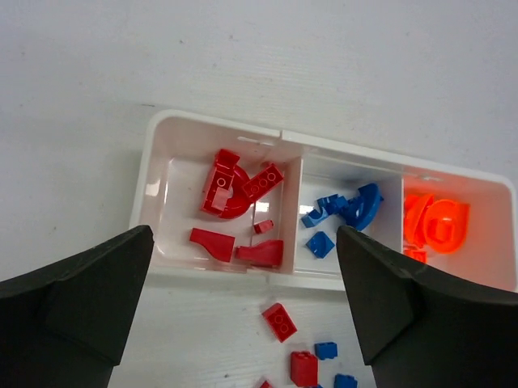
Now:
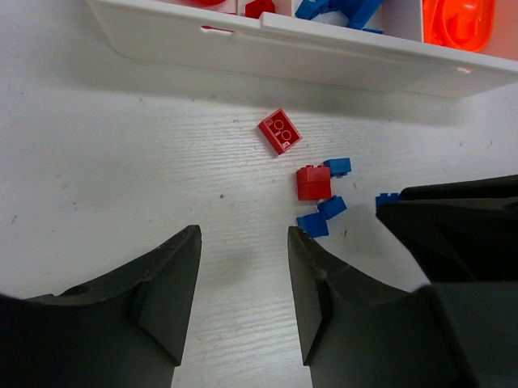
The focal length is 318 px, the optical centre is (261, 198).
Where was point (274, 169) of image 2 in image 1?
[272, 351]
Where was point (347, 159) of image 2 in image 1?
[334, 345]
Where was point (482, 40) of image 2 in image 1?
[457, 243]
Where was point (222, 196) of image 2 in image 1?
[226, 375]
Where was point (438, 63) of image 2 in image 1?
hidden
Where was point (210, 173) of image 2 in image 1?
[218, 356]
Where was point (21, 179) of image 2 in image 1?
hidden
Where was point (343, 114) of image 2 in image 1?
[335, 300]
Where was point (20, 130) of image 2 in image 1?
hidden
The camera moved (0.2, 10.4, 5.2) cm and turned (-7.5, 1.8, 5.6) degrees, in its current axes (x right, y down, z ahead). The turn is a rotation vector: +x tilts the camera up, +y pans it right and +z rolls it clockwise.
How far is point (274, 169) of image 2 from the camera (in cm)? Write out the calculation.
Match in image 1: (272, 351)
Lens distortion: small
With the camera's turn undone = (272, 351) rotated by (7.5, -1.8, -5.6) degrees = (274, 301)
Disparity in y = 301 - 169 = 132 px
Pixels from centre = 301 - 198 = 103 px
Depth = (focal length × move down - pixels from centre × move ahead) / disparity = (318 × 10.4 - 103 × 5.2) / 132 = (3307.2 - 535.6) / 132 = 2771.6 / 132 = 21.0 cm
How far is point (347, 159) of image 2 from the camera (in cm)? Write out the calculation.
Match in image 1: (334, 345)
Lens distortion: small
With the camera's turn undone = (334, 345) rotated by (7.5, -1.8, -5.6) degrees = (332, 290)
Disparity in y = 290 - 159 = 131 px
Pixels from centre = 290 - 198 = 92 px
Depth = (focal length × move down - pixels from centre × move ahead) / disparity = (318 × 10.4 - 92 × 5.2) / 131 = (3307.2 - 478.4) / 131 = 2828.8 / 131 = 21.6 cm
